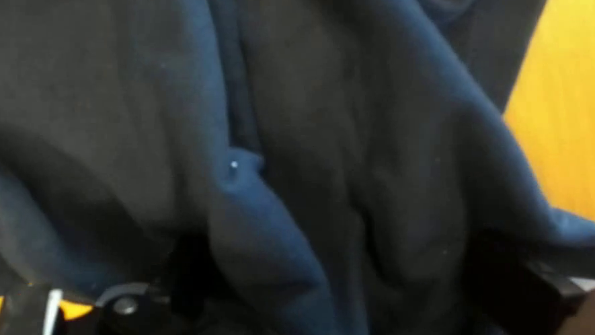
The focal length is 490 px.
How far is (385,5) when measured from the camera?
0.131 m

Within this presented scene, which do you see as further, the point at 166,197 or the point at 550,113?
the point at 550,113

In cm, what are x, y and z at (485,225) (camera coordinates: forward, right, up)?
(14.6, 5.3, -1.7)

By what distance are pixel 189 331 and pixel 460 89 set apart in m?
0.091

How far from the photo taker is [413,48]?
0.433 ft

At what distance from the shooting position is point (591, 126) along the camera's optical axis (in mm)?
160

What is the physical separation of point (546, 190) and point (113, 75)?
0.436 feet

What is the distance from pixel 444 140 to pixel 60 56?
10.5cm

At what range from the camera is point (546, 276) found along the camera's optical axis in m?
0.133

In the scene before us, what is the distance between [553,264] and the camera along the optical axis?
145 mm

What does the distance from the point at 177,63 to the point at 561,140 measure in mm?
117

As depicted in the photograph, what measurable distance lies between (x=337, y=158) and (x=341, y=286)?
0.123 feet

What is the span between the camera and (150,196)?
0.131m

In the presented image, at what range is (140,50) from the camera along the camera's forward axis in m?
0.127

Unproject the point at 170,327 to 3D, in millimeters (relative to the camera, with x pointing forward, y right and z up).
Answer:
(97, -26, -33)

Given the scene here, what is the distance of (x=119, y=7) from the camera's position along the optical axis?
0.127 meters

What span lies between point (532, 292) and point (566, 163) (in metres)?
0.048

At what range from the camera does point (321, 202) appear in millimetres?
143

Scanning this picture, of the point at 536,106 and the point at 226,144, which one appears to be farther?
the point at 536,106

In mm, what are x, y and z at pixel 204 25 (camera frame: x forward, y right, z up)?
(126, -24, 36)
